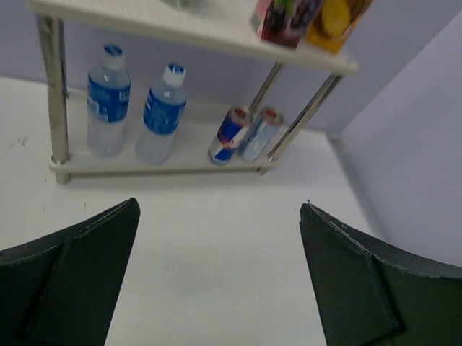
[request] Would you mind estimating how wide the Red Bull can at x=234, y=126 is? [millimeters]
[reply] about 51 millimeters
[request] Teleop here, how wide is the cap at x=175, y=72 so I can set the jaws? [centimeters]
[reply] about 3.0 centimeters
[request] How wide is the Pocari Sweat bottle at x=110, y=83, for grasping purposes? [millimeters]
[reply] about 61 millimeters
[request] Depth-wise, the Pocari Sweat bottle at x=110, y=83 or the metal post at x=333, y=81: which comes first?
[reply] the Pocari Sweat bottle
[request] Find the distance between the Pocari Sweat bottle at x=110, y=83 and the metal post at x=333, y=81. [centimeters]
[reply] about 38.8 centimeters
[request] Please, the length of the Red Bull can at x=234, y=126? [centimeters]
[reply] about 13.7 centimeters
